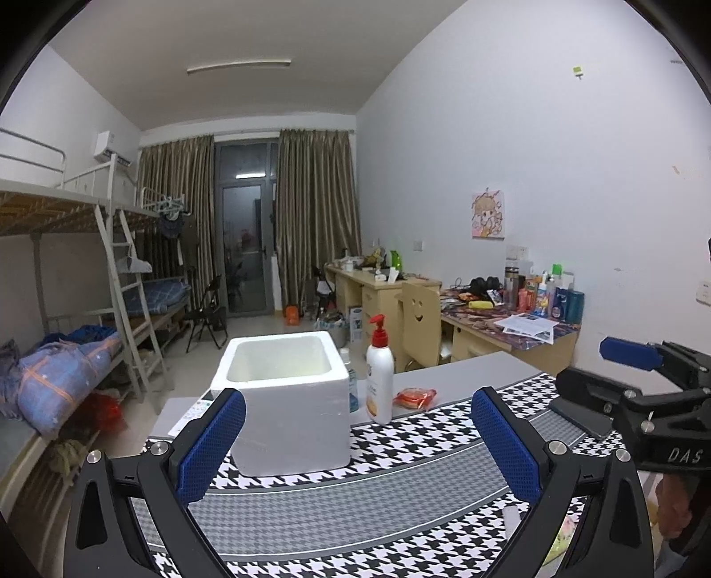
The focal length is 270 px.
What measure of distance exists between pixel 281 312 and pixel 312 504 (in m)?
3.752

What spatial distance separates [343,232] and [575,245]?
325.0cm

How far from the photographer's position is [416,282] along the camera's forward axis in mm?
2088

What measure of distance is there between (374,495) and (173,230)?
119.20 inches

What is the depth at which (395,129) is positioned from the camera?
2.490m

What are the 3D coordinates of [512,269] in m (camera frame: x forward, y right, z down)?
(1.205, 0.774, -0.203)

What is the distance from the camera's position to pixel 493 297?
1.328m

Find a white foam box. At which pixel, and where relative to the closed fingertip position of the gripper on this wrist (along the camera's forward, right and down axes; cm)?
[285, 396], offset (17.6, -8.6, 6.8)

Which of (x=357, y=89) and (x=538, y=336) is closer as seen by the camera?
(x=538, y=336)

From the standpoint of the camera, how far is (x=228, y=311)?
377.6cm

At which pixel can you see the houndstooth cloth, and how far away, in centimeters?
(400, 449), 39.8 centimeters

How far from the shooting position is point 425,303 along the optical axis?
128.1cm

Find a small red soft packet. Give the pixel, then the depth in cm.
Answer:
[416, 397], 51.3 cm

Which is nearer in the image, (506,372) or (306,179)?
(506,372)

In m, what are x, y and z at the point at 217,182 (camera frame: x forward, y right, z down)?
(3.269, -2.023, -1.829)

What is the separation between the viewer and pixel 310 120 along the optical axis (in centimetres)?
334.9

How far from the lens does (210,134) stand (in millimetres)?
2922

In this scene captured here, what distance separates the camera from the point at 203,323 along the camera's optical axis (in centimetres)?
283.2

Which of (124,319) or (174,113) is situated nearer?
(124,319)

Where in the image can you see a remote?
(191, 411)

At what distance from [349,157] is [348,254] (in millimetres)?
1517
